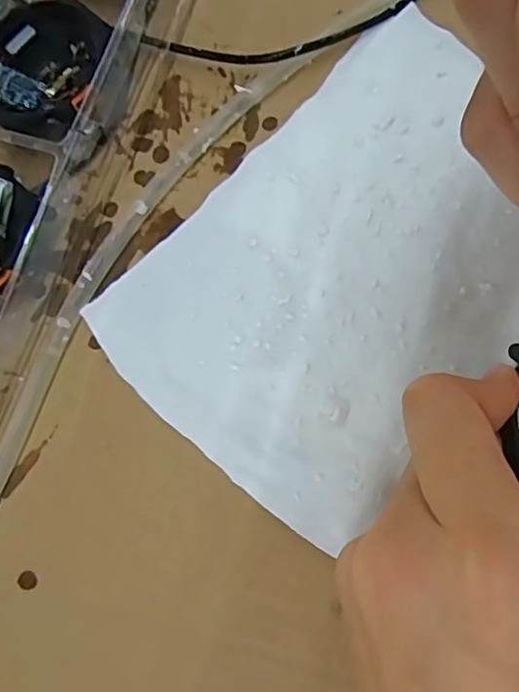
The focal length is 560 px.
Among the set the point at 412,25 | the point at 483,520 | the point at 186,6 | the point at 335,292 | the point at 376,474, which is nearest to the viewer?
the point at 483,520

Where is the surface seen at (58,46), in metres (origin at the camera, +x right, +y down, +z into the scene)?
(-0.073, -0.110, 0.226)

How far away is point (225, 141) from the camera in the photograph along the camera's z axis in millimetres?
215

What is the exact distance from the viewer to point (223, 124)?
21.2cm

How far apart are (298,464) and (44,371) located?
0.093 meters

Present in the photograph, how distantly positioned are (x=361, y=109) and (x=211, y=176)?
2.32 inches

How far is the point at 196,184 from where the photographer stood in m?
0.211

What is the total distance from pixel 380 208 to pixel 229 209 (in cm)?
5.3

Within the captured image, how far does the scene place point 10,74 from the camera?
21.6cm

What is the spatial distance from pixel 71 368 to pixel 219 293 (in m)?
0.056

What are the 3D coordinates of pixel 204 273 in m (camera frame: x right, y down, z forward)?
(-0.018, -0.025, 0.200)

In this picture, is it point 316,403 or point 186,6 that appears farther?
point 186,6

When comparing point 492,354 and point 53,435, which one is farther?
point 53,435

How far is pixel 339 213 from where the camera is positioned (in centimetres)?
19.6

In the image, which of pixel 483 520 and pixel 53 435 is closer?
pixel 483 520

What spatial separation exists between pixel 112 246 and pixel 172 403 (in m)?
0.060

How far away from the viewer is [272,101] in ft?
0.706

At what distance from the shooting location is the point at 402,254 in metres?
0.187

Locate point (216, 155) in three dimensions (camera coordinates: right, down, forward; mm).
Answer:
(-15, -69, 214)

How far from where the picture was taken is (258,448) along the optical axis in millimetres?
179

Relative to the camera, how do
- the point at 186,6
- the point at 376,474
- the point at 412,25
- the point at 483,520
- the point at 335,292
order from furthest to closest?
the point at 186,6 > the point at 412,25 > the point at 335,292 > the point at 376,474 > the point at 483,520

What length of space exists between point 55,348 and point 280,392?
80 millimetres

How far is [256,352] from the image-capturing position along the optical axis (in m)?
0.189
